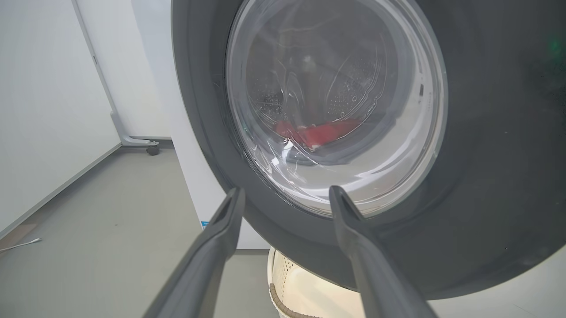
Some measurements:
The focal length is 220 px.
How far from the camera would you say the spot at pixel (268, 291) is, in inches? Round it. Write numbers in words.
Twenty inches.
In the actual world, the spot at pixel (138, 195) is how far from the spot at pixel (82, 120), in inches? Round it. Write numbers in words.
Sixteen inches.
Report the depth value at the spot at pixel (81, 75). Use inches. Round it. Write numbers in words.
Thirty-three inches.
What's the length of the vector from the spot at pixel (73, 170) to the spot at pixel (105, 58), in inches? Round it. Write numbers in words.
Twenty inches.
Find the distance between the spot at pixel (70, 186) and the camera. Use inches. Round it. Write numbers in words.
Thirty-five inches.
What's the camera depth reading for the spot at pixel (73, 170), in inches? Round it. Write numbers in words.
Thirty-three inches.
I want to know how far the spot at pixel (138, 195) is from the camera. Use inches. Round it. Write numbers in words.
Thirty-three inches.
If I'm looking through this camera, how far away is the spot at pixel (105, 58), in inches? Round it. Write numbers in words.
Thirty-five inches.
